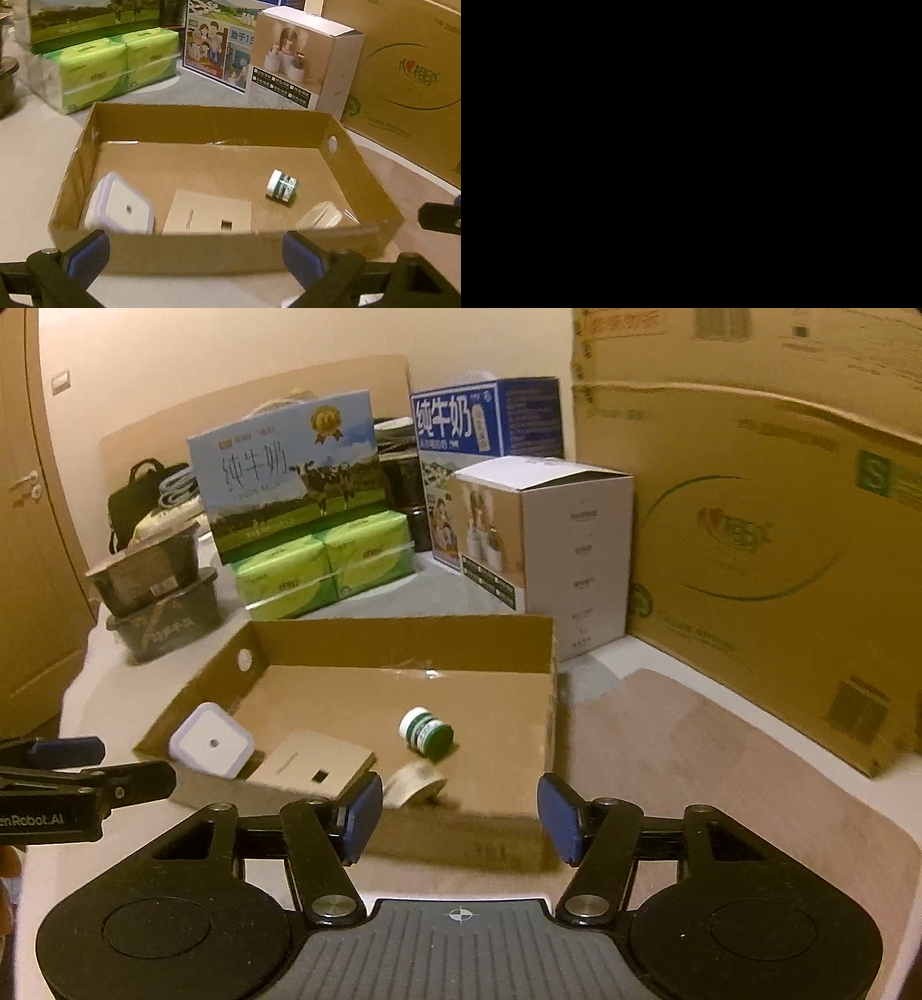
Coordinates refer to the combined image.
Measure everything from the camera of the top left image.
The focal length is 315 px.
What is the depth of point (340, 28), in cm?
38.8
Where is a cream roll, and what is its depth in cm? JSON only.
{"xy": [320, 215], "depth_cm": 30.7}
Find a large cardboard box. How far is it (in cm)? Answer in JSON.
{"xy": [436, 59], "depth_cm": 37.1}
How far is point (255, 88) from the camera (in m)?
0.50
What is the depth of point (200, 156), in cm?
42.5
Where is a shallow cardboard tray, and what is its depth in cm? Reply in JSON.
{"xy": [205, 114], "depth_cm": 41.8}
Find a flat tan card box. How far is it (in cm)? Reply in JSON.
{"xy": [207, 218], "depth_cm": 32.9}
